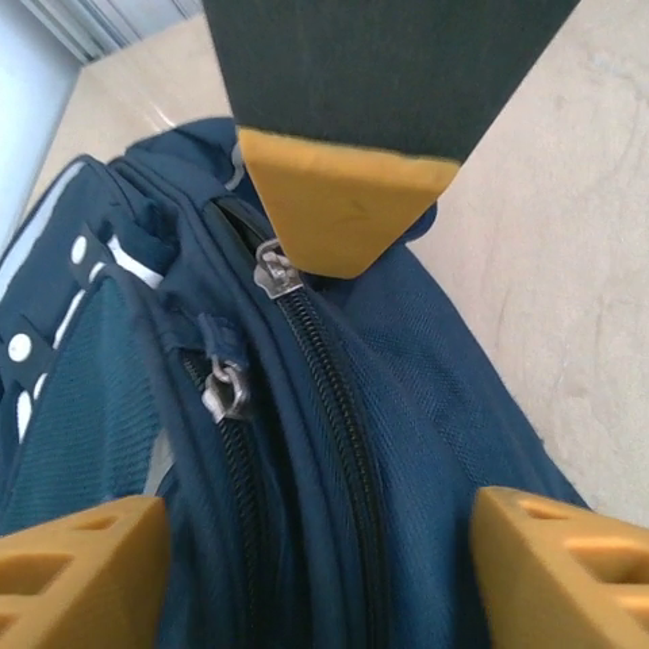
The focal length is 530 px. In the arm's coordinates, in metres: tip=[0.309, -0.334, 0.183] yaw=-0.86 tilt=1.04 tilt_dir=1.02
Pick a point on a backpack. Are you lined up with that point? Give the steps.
Backpack: pixel (318, 425)
Spot straight below the gripper: (331, 518)
Offset right in the image ≈ -0.003 m
Offset up in the image ≈ 0.018 m
Image right, in the arm's axes = (cos(yaw), sin(yaw)) = (cos(-0.86), sin(-0.86)) = (0.652, -0.758)
Image up, in the arm's axes = (-sin(yaw), cos(yaw)) = (0.758, 0.652)
Move = offset right * image right + offset up * image up = -0.003 * (0.652, -0.758) + 0.018 * (0.758, 0.652) = (0.012, 0.014) m
New position = tip + move = (0.309, -0.334) + (0.012, 0.014) = (0.321, -0.320) m
Distance to move = sqrt(0.012^2 + 0.014^2) = 0.018 m
Lined up (within 0.02 m)? 0.018 < 0.02, so yes
